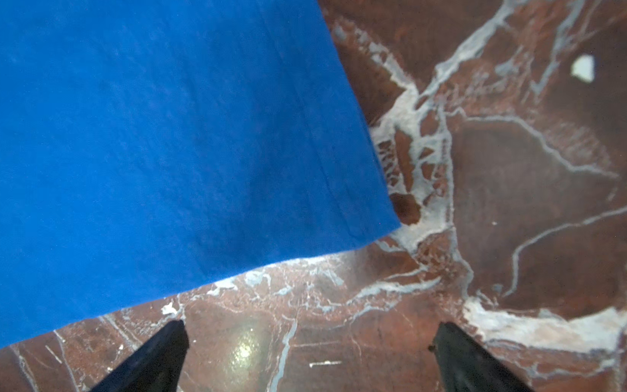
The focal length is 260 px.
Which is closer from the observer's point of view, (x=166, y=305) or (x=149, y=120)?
(x=149, y=120)

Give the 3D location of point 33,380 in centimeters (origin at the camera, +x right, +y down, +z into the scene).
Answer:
(-20.5, 12.6, 18.7)

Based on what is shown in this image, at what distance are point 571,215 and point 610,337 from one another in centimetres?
5.5

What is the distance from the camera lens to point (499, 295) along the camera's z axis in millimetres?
107

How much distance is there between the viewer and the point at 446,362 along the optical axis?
3.55 inches

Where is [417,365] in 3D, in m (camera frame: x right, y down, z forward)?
(0.050, 0.076, 0.127)

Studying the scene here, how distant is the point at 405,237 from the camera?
10.5 centimetres

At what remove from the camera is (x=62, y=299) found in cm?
14.9

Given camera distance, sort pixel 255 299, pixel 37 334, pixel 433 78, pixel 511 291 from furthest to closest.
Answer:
pixel 37 334, pixel 255 299, pixel 511 291, pixel 433 78

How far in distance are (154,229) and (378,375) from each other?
0.13 metres

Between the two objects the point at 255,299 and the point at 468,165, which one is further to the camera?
the point at 255,299

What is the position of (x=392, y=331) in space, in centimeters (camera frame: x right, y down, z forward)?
(3.7, 5.8, 12.2)

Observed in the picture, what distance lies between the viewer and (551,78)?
7.9cm

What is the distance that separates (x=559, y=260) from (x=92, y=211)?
20.3 centimetres

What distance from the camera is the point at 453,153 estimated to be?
91 mm

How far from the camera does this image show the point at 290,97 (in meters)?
0.09

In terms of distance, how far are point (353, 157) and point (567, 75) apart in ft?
0.22

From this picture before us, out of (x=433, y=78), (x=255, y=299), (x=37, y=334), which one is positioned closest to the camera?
(x=433, y=78)

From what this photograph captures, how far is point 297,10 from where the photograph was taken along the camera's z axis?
8.2cm

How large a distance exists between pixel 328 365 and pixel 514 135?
0.13 meters

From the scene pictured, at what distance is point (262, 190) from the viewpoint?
106 millimetres

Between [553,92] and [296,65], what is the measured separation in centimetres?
8.2

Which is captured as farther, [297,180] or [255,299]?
[255,299]
